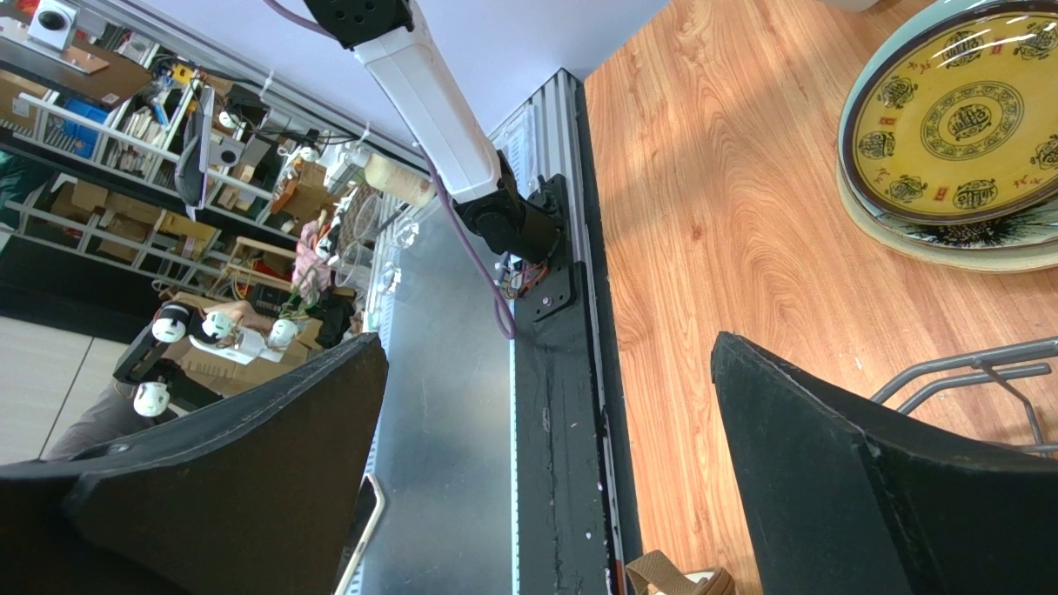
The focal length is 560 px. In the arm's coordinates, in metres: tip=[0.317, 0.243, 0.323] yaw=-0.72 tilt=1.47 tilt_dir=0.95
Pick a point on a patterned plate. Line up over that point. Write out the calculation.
Patterned plate: pixel (980, 112)
Going straight down, the gripper lands at: (913, 495)
Error right in the picture: about 0.115 m
Error up in the picture: about 0.214 m
Picture right, in the arm's axes = (cos(yaw), sin(yaw)) = (cos(-0.72), sin(-0.72)) = (0.752, -0.659)
Picture up, in the arm's axes = (-sin(yaw), cos(yaw)) = (0.659, 0.752)
Move = error right * picture right + error up * picture up = 0.115 * (0.752, -0.659) + 0.214 * (0.659, 0.752) = (0.228, 0.085) m
Target = tip + move = (0.317, 0.243) + (0.228, 0.085) = (0.545, 0.328) m
Length of the move = sqrt(0.228^2 + 0.085^2) = 0.243 m
Lined up before moving (within 0.02 m)? 0.243 >= 0.02, so no
